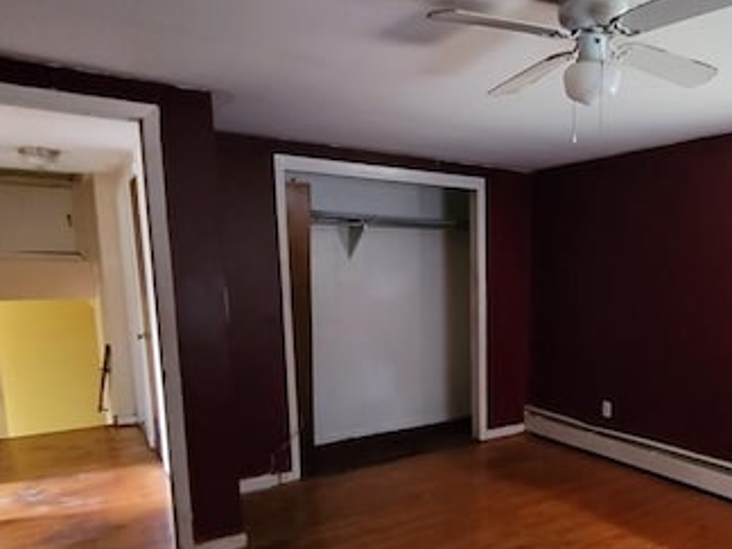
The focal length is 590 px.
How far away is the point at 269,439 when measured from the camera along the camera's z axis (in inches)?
162

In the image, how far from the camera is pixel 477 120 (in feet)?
11.1

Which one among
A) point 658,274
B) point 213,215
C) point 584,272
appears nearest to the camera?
point 213,215

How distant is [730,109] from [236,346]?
10.7 feet

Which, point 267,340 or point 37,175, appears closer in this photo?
point 267,340

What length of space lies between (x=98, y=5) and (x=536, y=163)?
326 cm

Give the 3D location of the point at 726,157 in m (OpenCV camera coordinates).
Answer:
(2.21, -0.73, 3.35)

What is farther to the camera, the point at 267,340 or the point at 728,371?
the point at 267,340

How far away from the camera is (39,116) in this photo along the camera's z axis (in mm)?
3574

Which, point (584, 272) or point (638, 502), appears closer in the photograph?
point (638, 502)

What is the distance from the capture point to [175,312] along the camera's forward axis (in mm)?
3068

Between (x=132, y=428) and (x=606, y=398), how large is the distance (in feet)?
14.0

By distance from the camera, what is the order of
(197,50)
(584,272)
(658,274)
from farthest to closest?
(584,272) → (658,274) → (197,50)

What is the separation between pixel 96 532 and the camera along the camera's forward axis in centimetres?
353

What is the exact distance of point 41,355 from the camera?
22.8 ft

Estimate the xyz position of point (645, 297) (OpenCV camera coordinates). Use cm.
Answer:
(199, 15, 391)

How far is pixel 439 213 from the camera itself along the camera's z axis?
17.2 ft

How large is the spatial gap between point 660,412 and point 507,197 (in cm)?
219

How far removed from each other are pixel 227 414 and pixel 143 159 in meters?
1.24

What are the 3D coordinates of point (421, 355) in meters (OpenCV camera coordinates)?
(0.53, 0.74, 5.23)

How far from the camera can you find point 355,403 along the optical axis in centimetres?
499

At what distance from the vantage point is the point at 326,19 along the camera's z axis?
218 cm

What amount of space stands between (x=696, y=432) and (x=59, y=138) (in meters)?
4.40
